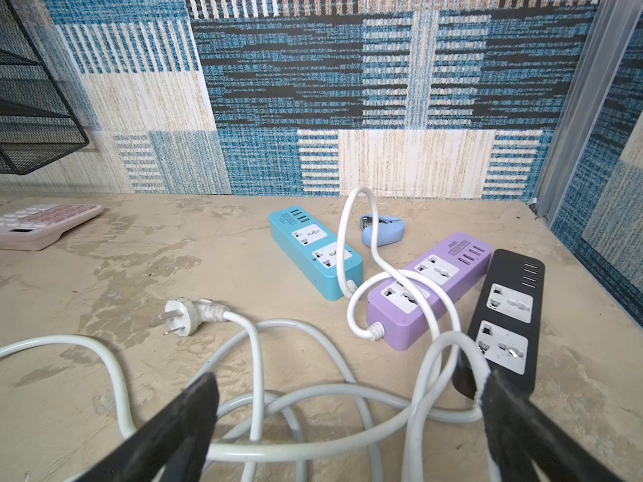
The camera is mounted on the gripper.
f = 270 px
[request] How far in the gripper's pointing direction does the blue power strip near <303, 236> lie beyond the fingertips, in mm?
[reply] 237 mm.
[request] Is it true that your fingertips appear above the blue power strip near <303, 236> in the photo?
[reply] No.
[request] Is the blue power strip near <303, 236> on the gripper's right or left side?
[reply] Left.
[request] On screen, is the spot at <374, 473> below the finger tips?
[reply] Yes.
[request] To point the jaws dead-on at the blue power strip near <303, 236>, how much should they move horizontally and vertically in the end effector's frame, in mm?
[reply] Left by 61 mm; down by 60 mm.
